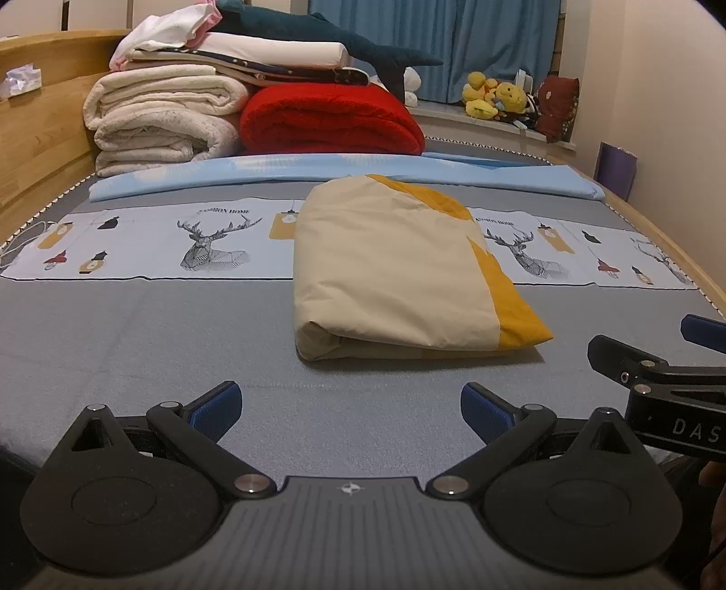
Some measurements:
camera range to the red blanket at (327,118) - 0.874 m
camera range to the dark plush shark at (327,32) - 0.872 m
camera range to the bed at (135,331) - 0.393 m
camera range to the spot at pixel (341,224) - 0.466 m
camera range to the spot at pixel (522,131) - 1.345 m
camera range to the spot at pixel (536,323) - 0.371 m
